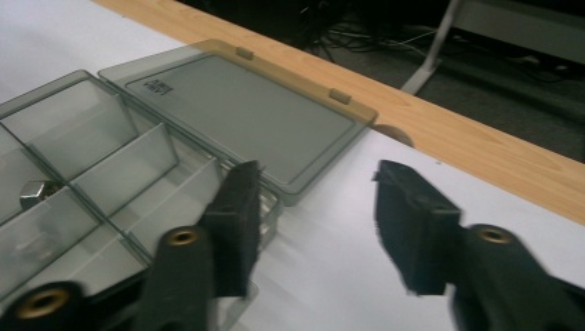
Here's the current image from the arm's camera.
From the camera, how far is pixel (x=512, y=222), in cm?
Somewhere near 20.8 cm.
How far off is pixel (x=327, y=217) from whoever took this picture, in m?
The depth is 0.205 m.
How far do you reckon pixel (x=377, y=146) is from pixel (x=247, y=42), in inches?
Approximately 9.2 in.
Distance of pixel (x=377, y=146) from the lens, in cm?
Looks like 24.8 cm.
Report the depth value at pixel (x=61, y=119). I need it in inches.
About 9.1 in.
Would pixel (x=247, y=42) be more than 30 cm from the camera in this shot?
yep
